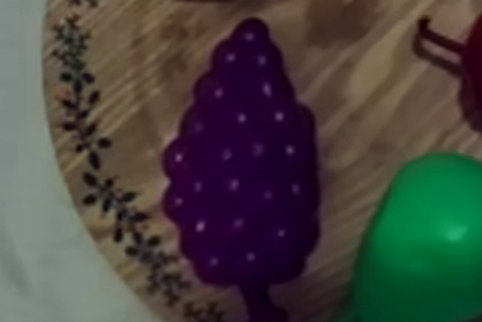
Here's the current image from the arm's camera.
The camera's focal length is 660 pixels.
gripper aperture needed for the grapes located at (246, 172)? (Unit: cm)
roughly 6.5cm
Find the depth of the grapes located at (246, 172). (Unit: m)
roughly 0.266m
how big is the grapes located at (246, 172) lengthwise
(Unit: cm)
roughly 12.0cm
